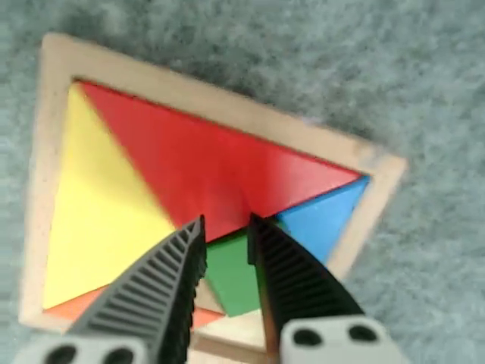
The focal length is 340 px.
distance camera the square wooden tray seen at 219,102
Give it in millimeters. Answer in JSON.
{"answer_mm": 112}
What's the depth to the yellow triangle seen at 98,205, in millimeters? Answer in JSON.
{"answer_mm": 126}
Work out how much farther the point at 383,309 lies from the camera than the point at 150,164 does. Give it in millimeters. Answer in JSON.
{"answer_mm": 38}
Guess how far the big red triangle seen at 211,173 is from the lens. Give it in millimeters. Answer in JSON.
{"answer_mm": 121}
Along the viewing direction, how far away is the point at 470,124, in millimeters? Answer in JSON.
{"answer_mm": 123}
